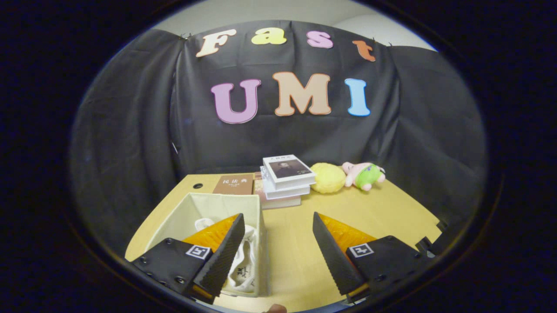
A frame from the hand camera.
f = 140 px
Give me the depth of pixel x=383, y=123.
85.2 centimeters
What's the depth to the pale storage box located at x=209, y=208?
32.2 centimeters
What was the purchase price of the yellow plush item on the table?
The photo cannot show its price.
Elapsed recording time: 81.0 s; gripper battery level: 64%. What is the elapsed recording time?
81.0 s
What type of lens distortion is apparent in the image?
Fisheye distortion with dark, rounded edges.
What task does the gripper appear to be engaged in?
The gripper appears to be positioned to manipulate items on a tabletop.
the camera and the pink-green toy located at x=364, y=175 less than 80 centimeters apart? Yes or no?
yes
